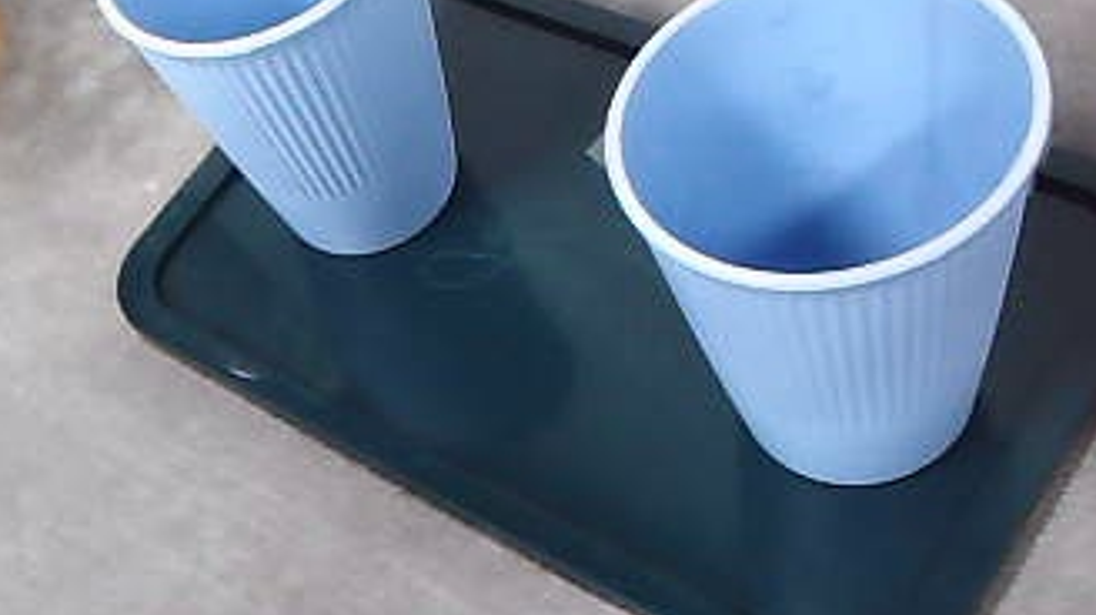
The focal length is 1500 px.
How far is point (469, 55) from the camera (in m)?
0.48
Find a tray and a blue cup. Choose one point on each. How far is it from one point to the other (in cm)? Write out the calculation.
Tray: pixel (502, 362), depth ~ 41.7 cm
Blue cup: pixel (830, 135), depth ~ 35.0 cm
Difference across the image ~ 8.8 cm
Depth difference = 41.7 - 35.0 = 6.7 cm
Distance = sqrt(difference across the image**2 + depth difference**2) = sqrt(8.8**2 + 6.7**2) = 11.1 cm
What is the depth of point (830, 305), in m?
0.28
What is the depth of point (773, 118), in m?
0.34
